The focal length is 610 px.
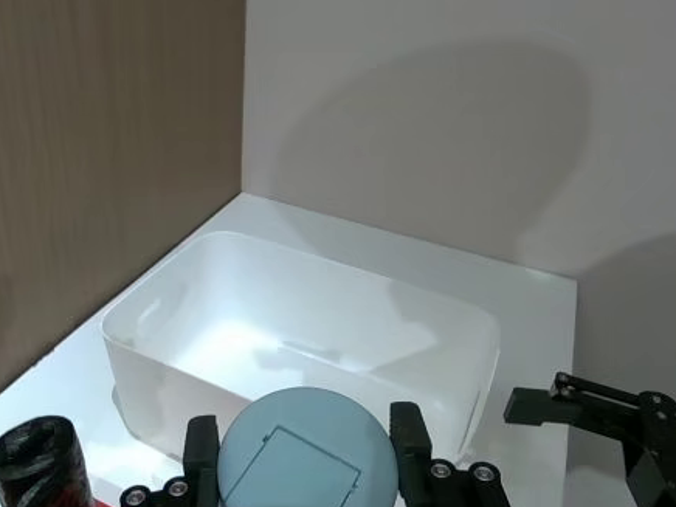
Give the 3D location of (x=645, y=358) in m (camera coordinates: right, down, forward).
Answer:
(0.392, 0.134, 0.824)

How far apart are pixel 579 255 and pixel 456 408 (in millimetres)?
316

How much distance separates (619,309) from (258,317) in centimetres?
46.2

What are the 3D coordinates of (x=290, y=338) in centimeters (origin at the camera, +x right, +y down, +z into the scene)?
(-5.0, 8.9, 64.1)

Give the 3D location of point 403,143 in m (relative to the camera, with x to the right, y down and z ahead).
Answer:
(0.084, -0.144, 0.804)

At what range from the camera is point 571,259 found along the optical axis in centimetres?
79.3

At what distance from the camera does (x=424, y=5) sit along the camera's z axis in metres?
0.717

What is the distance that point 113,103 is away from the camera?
1.958ft

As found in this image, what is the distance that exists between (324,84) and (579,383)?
592 millimetres

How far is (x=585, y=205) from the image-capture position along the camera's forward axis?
757mm

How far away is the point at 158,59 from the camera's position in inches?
25.53

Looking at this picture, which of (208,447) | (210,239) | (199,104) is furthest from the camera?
(199,104)

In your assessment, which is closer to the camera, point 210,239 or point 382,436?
point 382,436

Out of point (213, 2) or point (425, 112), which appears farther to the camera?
point (425, 112)

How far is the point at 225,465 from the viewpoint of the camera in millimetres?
168

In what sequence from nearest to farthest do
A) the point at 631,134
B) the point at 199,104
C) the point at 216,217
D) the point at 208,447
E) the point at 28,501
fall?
the point at 208,447 < the point at 28,501 < the point at 631,134 < the point at 199,104 < the point at 216,217

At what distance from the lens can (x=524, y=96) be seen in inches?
28.48

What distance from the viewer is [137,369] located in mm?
464

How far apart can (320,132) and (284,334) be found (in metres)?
0.323

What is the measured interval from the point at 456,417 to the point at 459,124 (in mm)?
367

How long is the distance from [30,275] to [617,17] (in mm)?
647

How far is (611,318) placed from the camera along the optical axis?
2.656ft

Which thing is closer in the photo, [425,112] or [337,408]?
[337,408]
